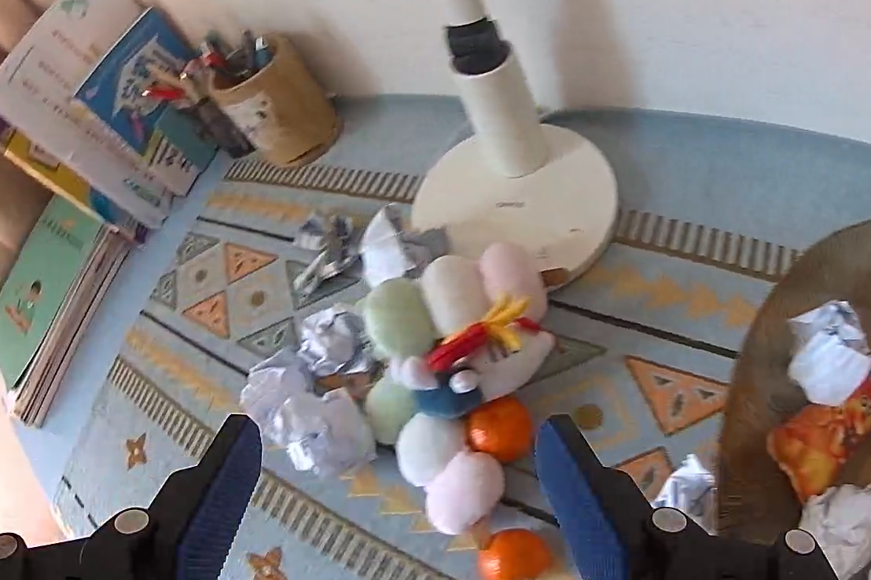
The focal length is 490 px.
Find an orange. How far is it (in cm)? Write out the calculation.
Pixel: (500, 428)
Edges: (465, 443), (532, 421)
Span in the image = √((532 - 465)² + (443 - 421)²) = 71 px
Actual span ≈ 4.0 cm
Distance from the camera = focal length × actual span / span in the image = 490 × 4.0 / 71 = 27.6 cm
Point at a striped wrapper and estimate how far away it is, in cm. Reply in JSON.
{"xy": [327, 244], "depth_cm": 41.3}
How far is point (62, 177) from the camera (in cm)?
46.1
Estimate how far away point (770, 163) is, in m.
0.267
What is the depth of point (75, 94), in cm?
40.8
